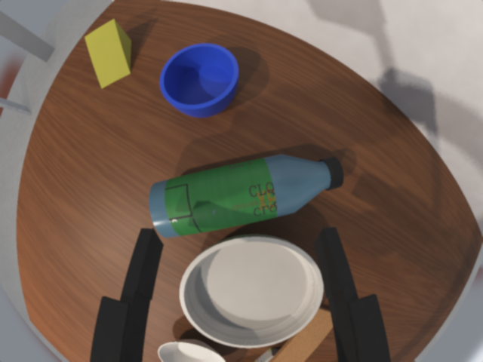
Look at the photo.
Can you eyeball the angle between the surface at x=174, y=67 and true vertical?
3°.
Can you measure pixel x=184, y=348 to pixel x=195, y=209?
23.1 cm.
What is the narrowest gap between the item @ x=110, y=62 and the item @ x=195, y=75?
7.7 cm.
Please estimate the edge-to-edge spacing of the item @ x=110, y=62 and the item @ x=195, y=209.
16.0 cm.
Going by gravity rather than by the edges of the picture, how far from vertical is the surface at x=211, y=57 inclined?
6°.
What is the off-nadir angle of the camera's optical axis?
0°.
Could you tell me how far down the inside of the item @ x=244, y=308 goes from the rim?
2.5 cm.
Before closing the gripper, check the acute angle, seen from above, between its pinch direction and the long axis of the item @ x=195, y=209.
12°.
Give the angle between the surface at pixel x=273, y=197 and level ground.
13°.
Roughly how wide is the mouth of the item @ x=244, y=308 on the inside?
14.0 cm.
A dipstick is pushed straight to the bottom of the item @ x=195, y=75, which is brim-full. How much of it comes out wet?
3.3 cm.
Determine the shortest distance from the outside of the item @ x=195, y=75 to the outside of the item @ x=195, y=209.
5.4 cm.
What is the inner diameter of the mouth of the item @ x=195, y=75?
6.8 cm.
